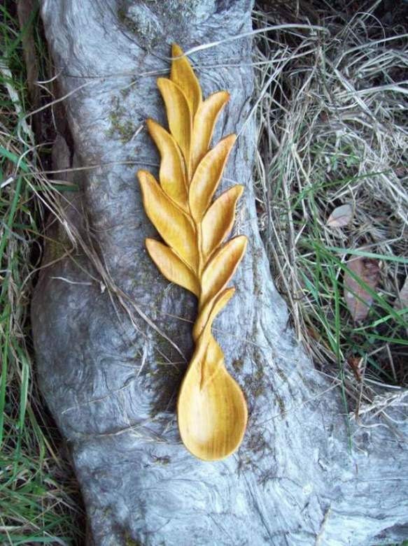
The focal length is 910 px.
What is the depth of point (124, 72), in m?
0.67
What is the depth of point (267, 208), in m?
0.73
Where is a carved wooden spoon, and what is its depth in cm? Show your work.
Location: (197, 252)
Opposite edges: (174, 45), (213, 459)
Apparent span = √((213 - 174)² + (459 - 45)²) = 416 px
Physical span ≈ 30.1 cm
Distance from the camera = focal length × physical span / apparent span = 910 × 30.1 / 416 = 65.8 cm
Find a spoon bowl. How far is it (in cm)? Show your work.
Location: (211, 414)
Opposite edges: (199, 362), (215, 459)
Apparent span = √((215 - 199)² + (459 - 362)²) = 98 px
Physical span ≈ 7.1 cm
Distance from the camera = focal length × physical span / apparent span = 910 × 7.1 / 98 = 65.9 cm
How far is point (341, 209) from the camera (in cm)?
78.1
